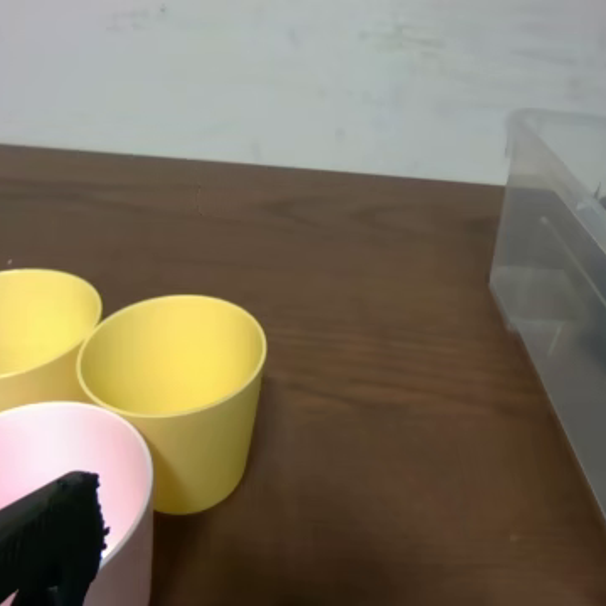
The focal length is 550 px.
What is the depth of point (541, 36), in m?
0.532
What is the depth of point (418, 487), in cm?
29.1
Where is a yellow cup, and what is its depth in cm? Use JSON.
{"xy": [174, 352], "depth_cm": 27.4}
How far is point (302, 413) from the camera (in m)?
0.324
